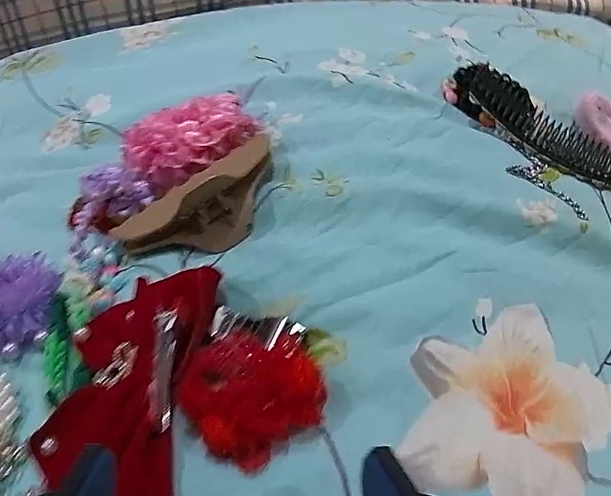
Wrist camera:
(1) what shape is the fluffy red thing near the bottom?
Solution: It's roughly round, like a ruffled pom-pom.
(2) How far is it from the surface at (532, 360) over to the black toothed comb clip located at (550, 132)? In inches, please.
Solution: 7.3
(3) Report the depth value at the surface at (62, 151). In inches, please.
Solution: 14.0
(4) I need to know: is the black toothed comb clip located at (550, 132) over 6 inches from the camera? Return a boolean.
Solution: True
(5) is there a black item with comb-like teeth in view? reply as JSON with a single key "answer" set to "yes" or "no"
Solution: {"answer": "yes"}
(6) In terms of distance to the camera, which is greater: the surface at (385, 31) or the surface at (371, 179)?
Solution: surface at (385, 31)
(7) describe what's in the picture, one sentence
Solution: Colorful hair accessories and fluffy decorative pieces, including pink, purple and red ones, are spread on a light blue floral cloth along with a black toothed comb clip.
